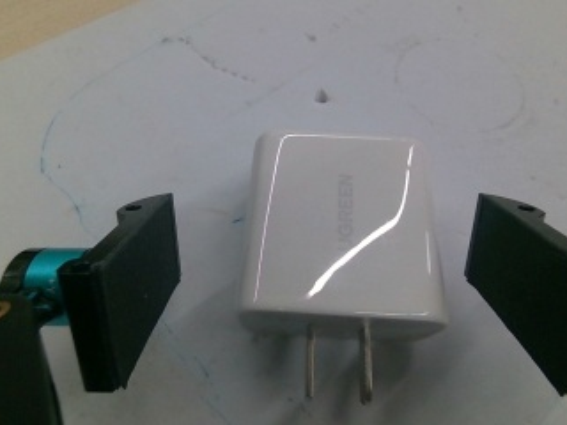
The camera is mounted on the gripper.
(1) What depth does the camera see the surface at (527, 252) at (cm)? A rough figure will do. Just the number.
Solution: 8
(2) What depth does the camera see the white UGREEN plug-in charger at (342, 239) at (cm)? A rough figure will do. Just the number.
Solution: 9
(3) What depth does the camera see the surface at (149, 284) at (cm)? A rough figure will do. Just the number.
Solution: 8
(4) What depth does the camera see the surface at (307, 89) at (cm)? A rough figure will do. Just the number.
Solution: 15
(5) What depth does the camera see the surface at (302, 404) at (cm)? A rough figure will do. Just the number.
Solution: 10
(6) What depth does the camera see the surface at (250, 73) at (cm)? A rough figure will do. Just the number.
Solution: 15
